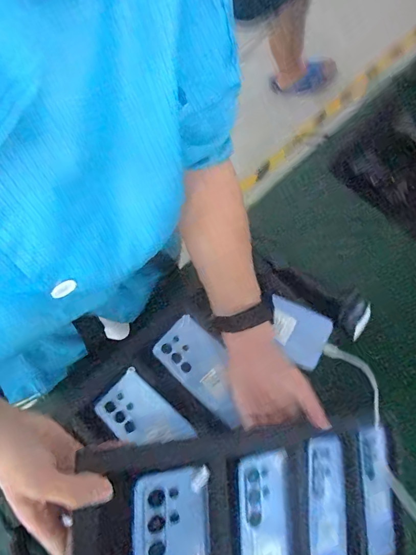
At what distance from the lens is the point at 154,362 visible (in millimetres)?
596

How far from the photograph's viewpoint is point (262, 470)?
42.9 cm

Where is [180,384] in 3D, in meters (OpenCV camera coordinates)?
(-0.040, 0.156, 0.586)

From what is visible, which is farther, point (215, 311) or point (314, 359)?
point (314, 359)

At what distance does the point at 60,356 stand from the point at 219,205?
29.0 centimetres

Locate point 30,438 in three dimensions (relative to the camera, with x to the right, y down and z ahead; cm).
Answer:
(-14.9, 13.6, 33.9)

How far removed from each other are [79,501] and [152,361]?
0.917 ft

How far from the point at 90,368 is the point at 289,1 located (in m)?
0.92

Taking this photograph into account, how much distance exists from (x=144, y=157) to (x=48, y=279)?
112 mm

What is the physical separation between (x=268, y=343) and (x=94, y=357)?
0.26 meters

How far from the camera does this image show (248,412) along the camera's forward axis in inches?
19.50

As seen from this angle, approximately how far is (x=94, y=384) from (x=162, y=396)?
10.0 centimetres

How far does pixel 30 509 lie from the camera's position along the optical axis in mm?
325

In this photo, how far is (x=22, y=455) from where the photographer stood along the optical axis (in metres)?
0.33

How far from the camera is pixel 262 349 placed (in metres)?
0.48

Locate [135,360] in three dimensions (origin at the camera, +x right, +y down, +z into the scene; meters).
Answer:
(-0.108, 0.122, 0.595)

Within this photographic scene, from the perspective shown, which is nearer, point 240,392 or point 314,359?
point 240,392

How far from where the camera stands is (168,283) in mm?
619

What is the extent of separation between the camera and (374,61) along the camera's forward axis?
1642 mm

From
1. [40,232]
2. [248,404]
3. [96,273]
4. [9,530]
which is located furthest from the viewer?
[9,530]

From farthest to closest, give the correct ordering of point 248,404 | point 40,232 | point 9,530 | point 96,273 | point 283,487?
point 9,530
point 248,404
point 283,487
point 96,273
point 40,232

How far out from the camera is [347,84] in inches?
59.73

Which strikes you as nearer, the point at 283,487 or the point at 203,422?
the point at 283,487
